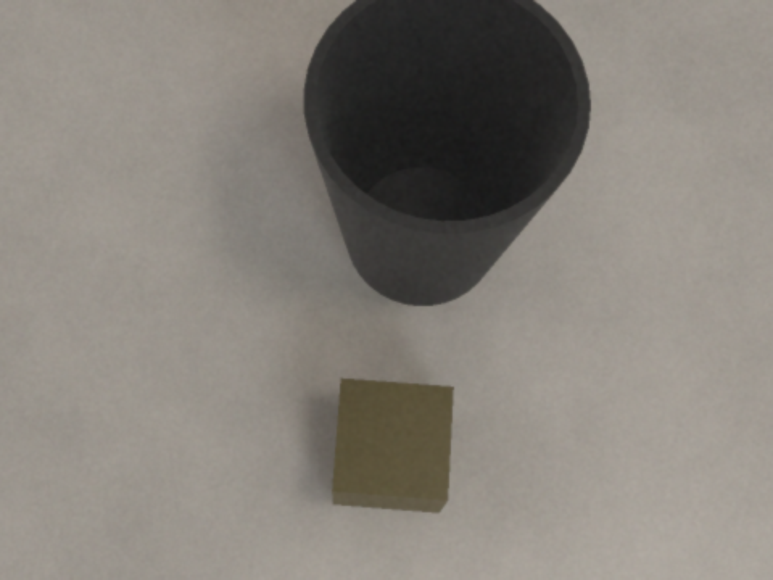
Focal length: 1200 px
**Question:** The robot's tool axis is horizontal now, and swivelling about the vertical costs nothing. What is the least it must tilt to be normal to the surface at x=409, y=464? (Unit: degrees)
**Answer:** ~90°

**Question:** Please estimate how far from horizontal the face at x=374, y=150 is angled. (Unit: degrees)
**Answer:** ~84°

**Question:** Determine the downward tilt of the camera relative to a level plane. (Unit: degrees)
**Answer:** ~73°

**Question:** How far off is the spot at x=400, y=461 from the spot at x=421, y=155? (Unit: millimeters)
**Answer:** ~97 mm

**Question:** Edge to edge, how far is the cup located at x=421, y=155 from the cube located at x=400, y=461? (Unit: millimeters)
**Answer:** ~27 mm

